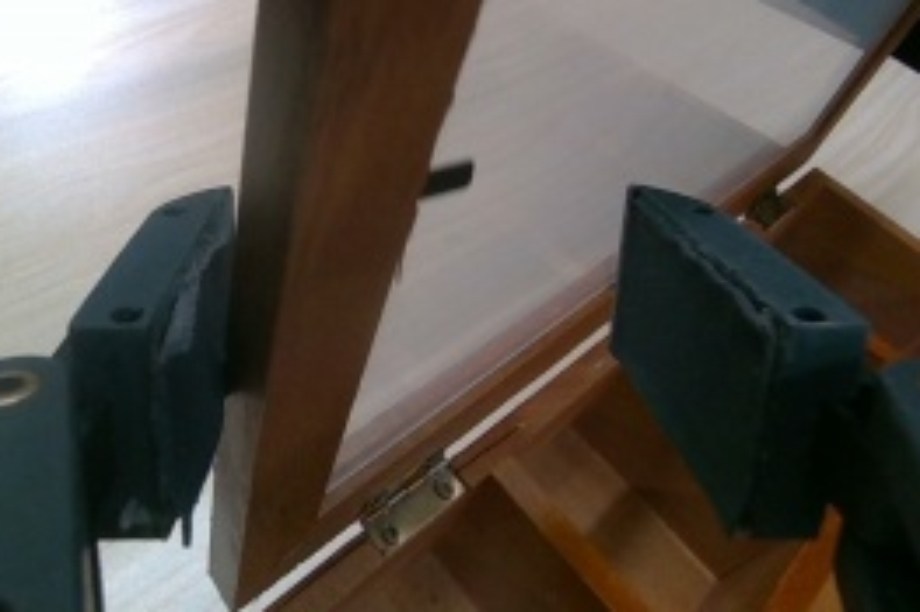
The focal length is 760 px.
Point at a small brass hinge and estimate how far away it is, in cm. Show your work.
Location: (411, 501)
Edge pixels: (367, 539), (453, 472)
Size in the image = √((453 - 367)² + (539 - 472)²) = 109 px
True size ≈ 2.4 cm
Distance = focal length × true size / size in the image = 760 × 2.4 / 109 = 16.7 cm
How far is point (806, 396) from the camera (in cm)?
6.6
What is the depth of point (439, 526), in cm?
16.9
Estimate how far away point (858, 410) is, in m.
0.065
